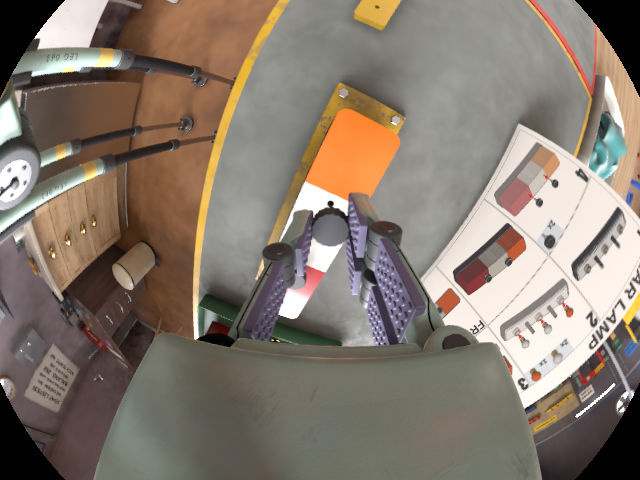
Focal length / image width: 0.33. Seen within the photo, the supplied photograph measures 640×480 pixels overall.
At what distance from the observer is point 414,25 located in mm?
146

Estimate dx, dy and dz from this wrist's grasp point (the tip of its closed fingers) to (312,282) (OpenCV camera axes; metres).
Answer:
(-0.015, 0.051, 0.105)

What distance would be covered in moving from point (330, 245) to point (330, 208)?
0.02m

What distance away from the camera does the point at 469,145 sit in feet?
0.72

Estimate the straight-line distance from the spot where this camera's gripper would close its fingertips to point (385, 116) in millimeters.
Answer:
178

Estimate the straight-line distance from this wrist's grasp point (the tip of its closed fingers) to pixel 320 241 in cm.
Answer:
1.0

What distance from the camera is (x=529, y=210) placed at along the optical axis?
7.27 inches

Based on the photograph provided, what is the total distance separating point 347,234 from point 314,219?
0.90 inches

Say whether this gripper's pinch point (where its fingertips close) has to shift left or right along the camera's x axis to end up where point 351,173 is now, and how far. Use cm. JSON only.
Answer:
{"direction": "right", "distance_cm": 2.1}

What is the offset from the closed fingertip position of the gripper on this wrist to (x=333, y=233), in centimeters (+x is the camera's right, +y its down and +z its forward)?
(0.2, -0.1, 0.3)

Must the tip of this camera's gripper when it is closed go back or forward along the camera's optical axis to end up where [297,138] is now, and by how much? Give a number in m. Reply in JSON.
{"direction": "forward", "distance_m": 0.108}

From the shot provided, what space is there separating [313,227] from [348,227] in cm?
2.2

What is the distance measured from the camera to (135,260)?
1.18 meters

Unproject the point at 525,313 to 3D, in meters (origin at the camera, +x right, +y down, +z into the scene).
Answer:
(0.279, 0.100, 0.176)

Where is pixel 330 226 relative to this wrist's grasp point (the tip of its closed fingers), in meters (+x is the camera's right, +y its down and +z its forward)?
(0.000, -0.005, 0.000)

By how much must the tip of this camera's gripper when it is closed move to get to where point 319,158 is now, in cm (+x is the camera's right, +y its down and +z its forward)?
(-0.7, -6.5, 3.7)

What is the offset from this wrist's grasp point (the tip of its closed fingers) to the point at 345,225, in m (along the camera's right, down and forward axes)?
(0.010, -0.006, 0.000)

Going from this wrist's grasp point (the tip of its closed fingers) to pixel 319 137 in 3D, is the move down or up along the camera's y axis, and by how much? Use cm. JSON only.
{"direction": "up", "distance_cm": 11.8}

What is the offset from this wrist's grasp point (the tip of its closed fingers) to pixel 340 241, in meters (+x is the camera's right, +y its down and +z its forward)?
(0.007, 0.004, 0.006)

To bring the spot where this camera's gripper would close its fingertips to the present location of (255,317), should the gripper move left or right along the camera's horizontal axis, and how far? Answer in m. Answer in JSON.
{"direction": "left", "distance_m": 0.027}
